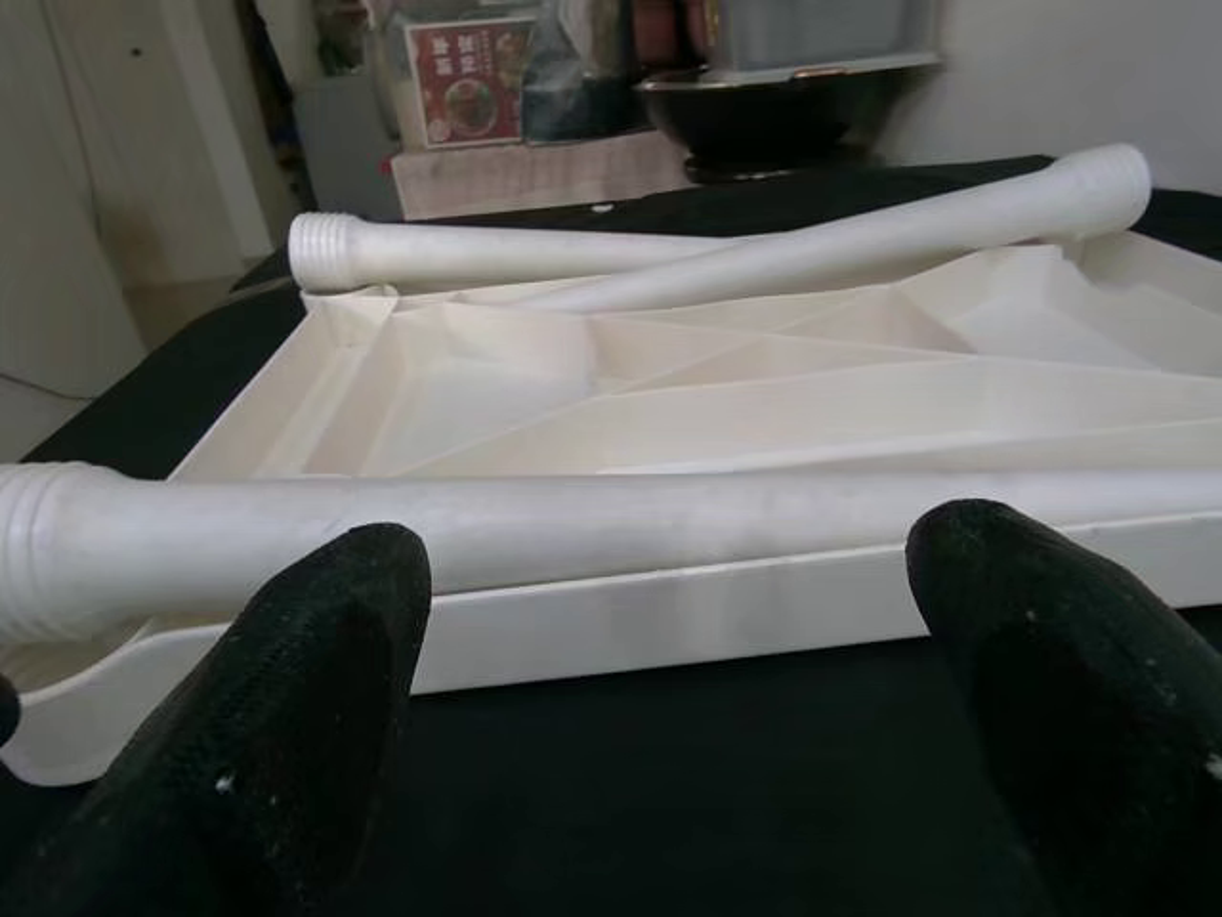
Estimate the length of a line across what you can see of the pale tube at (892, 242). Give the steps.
Real size ≈ 29.5 cm
Endpoints: (620, 311), (1150, 178)
Apparent size = √((1150 - 620)² + (311 - 178)²) = 546 px
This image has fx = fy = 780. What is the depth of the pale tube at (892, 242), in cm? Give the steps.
Depth = focal length · real size / apparent size = 780 · 29.5 / 546 = 42.1 cm
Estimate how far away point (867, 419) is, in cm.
32.3
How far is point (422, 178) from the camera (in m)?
1.219
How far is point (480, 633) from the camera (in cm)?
22.7
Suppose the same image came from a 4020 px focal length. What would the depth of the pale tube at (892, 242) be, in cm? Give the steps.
Depth = focal length · real size / apparent size = 4020 · 29.5 / 546 = 217.2 cm
